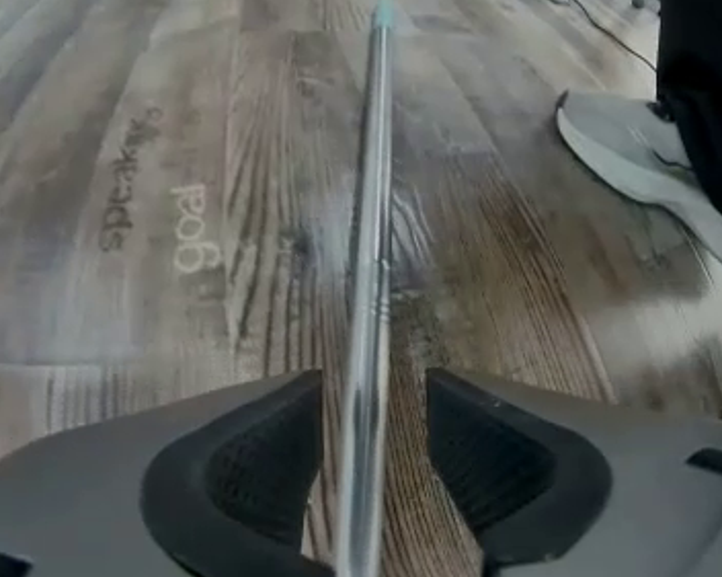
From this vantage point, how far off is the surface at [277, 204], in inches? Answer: Around 6.6 inches.
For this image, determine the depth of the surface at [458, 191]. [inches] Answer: The depth is 7.3 inches.
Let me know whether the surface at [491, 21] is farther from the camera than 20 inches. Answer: No
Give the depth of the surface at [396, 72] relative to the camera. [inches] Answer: About 8.8 inches.
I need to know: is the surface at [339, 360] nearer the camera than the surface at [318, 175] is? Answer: Yes
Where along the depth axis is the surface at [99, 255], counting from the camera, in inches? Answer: Roughly 5.7 inches.
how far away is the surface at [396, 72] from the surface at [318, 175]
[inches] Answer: ~5.4 inches
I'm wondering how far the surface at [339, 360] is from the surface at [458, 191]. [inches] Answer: I get 4.9 inches.
